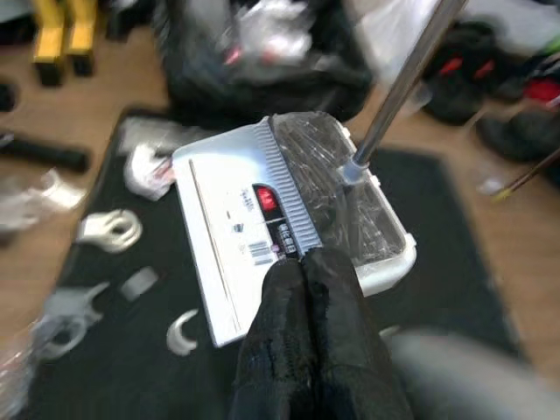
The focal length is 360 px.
(1) Say the depth of the spot at pixel (399, 22). Measure in millimetres.
Solution: That's 1158 mm.
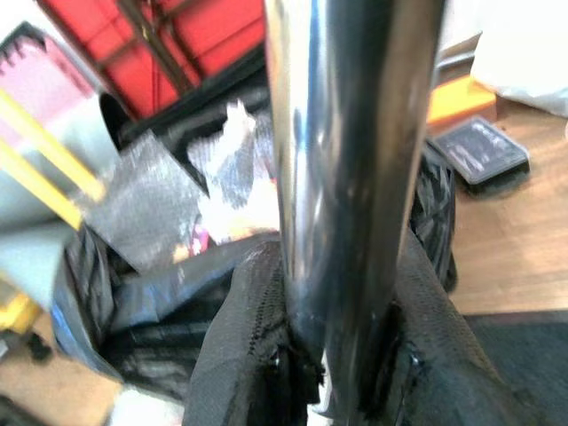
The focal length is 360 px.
(2) Say the depth of the spot at pixel (82, 37). Measure in millimetres.
Solution: That's 891 mm.
